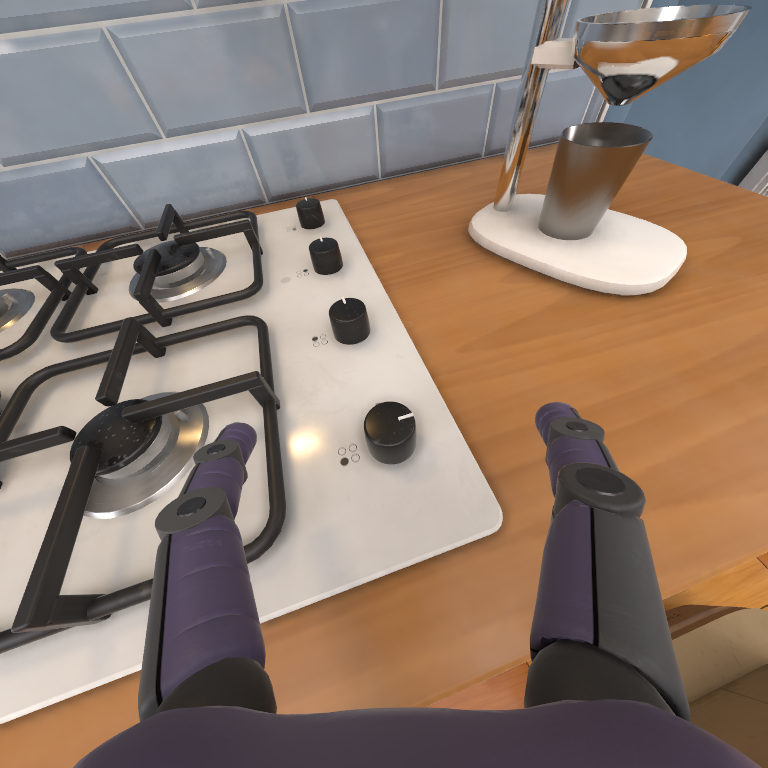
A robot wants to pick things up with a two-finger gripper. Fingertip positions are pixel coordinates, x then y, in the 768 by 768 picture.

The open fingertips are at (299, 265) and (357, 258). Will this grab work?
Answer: Yes

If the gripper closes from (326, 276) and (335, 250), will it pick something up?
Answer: Yes

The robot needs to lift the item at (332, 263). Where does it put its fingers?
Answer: [[304, 268], [350, 258]]

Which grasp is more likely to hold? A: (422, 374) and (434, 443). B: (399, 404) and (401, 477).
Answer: B

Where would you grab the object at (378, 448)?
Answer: [[352, 443], [430, 433]]

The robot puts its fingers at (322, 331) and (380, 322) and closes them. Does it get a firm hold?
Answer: Yes

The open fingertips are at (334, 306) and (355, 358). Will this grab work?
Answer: Yes

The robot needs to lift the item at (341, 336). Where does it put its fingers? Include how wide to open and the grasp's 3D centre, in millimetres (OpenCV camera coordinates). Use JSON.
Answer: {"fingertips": [[322, 334], [379, 322]], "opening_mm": 55, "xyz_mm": [-30, -53, 265]}

